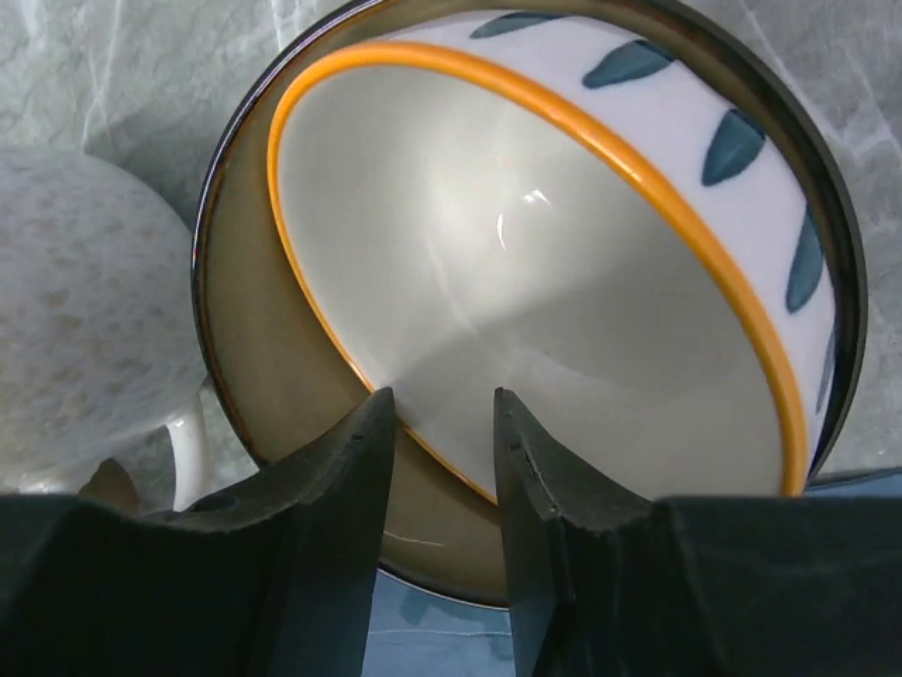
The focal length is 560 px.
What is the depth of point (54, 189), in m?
0.140
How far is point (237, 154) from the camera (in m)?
0.124
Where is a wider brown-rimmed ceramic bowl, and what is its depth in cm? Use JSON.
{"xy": [286, 384], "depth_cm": 14.4}
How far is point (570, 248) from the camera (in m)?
0.136
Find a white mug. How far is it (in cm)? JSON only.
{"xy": [102, 366], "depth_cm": 13.9}
